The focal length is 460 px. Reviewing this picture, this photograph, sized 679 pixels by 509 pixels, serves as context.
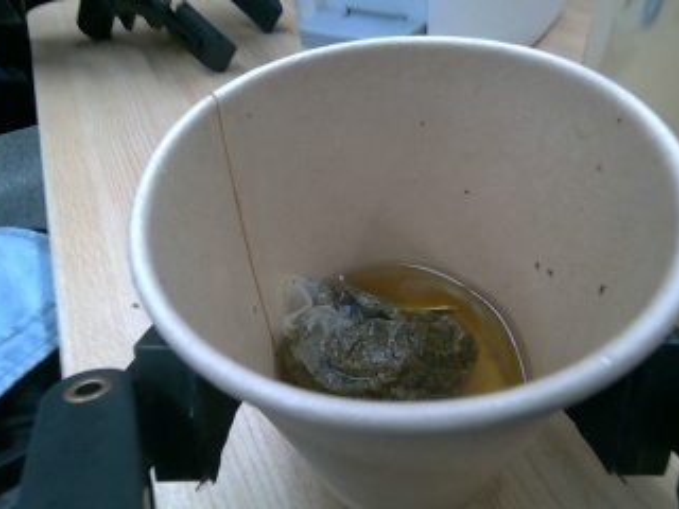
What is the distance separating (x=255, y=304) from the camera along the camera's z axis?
0.346ft

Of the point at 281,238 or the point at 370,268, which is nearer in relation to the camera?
the point at 281,238

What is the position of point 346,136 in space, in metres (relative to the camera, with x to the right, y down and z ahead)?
(0.002, -0.026, 0.102)

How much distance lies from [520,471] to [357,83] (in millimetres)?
103

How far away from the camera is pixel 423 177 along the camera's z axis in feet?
0.371

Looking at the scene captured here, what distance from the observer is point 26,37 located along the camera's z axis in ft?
1.231

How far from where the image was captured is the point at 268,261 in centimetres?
11.1

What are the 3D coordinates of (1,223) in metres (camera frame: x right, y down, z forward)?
(-0.910, -0.083, 1.260)

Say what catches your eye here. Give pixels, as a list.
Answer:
- wet tea bag (372, 344)

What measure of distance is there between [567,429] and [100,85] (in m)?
0.315

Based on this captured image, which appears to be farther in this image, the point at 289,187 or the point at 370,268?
the point at 370,268

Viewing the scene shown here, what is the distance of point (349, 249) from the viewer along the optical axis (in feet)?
0.444

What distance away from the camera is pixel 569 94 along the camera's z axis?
77mm

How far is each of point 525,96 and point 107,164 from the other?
212 millimetres

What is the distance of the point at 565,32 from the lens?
0.294 meters

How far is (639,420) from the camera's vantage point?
0.226ft

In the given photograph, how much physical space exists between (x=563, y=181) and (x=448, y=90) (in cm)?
2.9

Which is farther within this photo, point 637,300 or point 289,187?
point 289,187
